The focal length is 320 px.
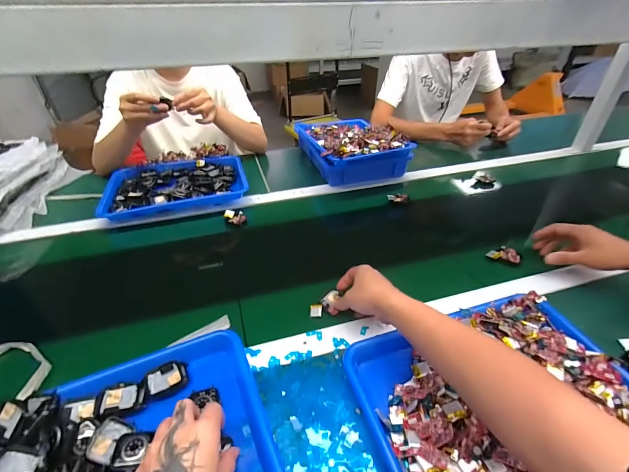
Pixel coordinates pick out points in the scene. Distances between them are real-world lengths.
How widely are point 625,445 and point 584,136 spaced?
1059 mm

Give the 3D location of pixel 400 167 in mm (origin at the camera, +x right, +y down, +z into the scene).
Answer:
(226, -180, 844)

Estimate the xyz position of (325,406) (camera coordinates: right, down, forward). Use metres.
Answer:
(0.014, 0.209, 0.393)

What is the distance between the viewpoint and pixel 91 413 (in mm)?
376

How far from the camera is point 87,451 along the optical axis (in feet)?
1.101

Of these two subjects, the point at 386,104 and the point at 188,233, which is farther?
the point at 386,104

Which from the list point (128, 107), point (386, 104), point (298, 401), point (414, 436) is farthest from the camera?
point (386, 104)

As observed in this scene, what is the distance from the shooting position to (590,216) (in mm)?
1018

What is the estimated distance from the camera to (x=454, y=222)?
123.3 cm

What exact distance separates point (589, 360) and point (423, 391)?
0.227 metres

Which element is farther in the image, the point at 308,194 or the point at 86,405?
the point at 308,194

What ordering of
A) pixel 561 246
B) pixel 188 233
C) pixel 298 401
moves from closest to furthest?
pixel 298 401 → pixel 561 246 → pixel 188 233

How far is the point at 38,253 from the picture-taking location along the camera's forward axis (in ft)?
2.489

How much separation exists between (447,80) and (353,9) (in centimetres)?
100.3

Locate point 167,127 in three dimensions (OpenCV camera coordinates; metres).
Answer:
(-0.443, -0.327, 0.965)

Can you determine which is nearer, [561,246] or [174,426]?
[174,426]

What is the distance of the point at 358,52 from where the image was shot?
0.909 feet

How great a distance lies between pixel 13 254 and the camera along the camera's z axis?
712mm

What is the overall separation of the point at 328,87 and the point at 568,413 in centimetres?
259.0

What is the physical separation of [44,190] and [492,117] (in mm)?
1440

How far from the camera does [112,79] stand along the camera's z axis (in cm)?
88.5

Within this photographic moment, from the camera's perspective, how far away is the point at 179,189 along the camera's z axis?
75.3cm

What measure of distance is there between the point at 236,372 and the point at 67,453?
0.182m
